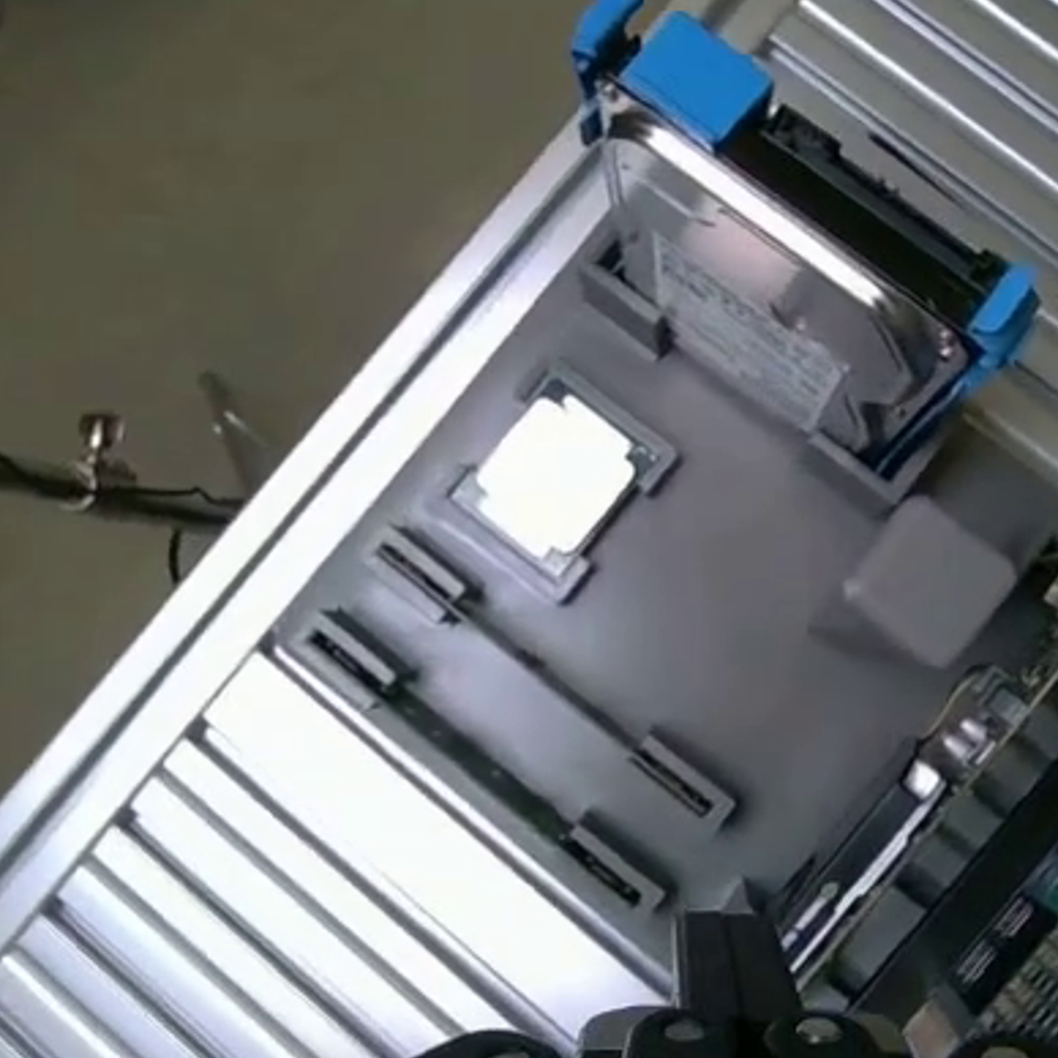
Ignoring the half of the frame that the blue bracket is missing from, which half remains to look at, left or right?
right
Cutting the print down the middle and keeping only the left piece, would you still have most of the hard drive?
no
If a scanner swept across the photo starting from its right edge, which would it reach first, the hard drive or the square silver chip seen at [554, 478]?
the hard drive
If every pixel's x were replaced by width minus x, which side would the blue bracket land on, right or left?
left
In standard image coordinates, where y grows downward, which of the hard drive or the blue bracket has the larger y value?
the hard drive
